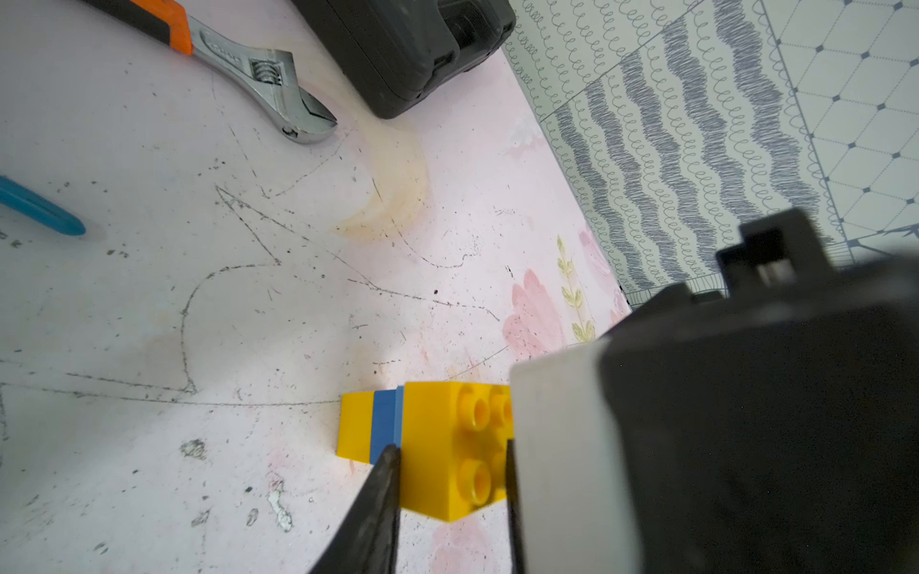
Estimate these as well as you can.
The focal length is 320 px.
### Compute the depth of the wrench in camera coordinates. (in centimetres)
Approximately 19.9 cm

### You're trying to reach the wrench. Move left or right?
Left

